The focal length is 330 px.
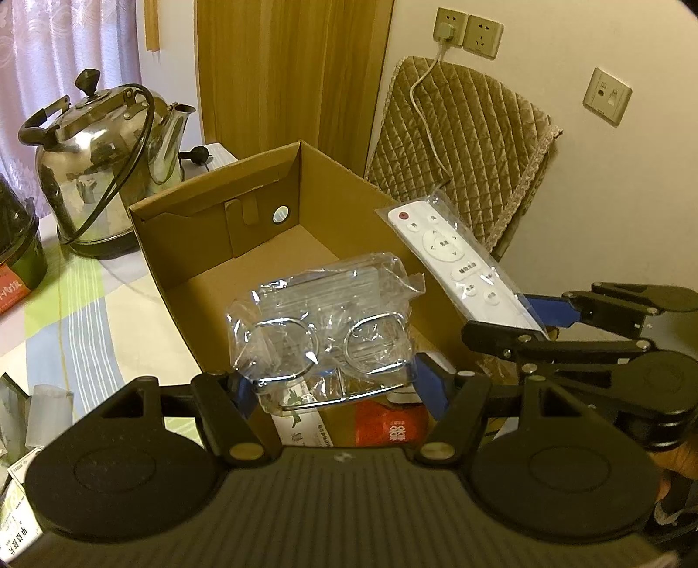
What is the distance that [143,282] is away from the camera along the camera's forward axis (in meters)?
0.355

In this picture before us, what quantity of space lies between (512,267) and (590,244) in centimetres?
22.7

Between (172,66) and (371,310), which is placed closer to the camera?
(371,310)

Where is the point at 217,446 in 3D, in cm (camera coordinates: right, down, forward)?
(-2.7, 3.6, 6.1)

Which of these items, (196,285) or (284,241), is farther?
(284,241)

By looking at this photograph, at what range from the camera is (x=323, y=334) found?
0.132 meters

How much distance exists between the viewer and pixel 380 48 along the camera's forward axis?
693mm

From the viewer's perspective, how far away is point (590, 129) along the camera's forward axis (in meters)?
0.440

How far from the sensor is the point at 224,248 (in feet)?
1.228

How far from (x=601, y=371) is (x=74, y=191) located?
50.6 cm

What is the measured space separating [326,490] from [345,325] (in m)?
0.085

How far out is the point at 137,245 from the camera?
0.386 meters

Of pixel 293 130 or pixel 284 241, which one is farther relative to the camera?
pixel 293 130

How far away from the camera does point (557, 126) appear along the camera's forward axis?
1.502ft

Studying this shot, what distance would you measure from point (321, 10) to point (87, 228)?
617mm

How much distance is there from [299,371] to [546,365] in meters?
0.103

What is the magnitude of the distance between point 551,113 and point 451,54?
0.266 m

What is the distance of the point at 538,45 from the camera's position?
0.427 meters

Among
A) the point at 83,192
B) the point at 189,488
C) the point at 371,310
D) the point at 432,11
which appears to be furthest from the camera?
the point at 432,11

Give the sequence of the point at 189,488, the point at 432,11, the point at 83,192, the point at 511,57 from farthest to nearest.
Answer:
the point at 432,11, the point at 511,57, the point at 83,192, the point at 189,488

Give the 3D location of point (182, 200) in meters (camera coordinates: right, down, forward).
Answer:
(-0.161, -0.079, 0.291)

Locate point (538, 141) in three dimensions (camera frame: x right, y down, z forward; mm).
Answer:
(362, -254, 483)

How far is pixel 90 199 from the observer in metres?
0.312
